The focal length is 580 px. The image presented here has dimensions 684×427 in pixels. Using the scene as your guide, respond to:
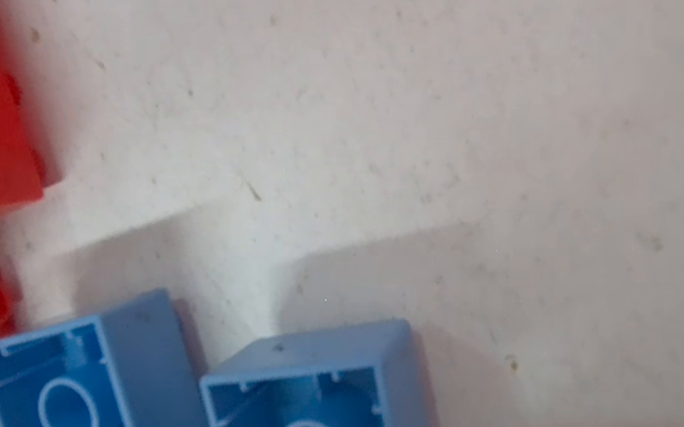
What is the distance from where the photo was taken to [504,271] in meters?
0.10

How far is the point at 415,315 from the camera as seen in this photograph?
0.10m

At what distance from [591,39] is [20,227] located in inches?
4.84

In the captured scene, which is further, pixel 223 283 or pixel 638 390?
pixel 223 283

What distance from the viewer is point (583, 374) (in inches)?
3.78

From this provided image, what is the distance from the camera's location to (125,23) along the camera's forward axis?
0.12 metres

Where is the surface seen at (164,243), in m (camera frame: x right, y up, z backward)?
(-0.036, -0.006, -0.121)

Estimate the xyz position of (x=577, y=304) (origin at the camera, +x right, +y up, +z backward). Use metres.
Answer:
(0.040, -0.015, -0.095)

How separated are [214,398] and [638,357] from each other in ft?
0.23

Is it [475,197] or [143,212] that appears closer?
[475,197]

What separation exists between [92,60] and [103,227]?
3.2cm

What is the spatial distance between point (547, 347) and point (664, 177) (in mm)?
33

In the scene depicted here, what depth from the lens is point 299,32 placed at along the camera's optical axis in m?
0.11

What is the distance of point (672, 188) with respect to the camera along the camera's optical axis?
0.09m

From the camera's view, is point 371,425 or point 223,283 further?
point 223,283

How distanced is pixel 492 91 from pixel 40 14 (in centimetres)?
9.3

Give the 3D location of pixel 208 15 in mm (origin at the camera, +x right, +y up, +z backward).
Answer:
(-25, 34, -112)

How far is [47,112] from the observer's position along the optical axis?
127 mm

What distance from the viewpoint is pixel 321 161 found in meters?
0.11

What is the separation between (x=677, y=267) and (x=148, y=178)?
0.326 ft

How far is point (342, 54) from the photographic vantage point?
0.10 m
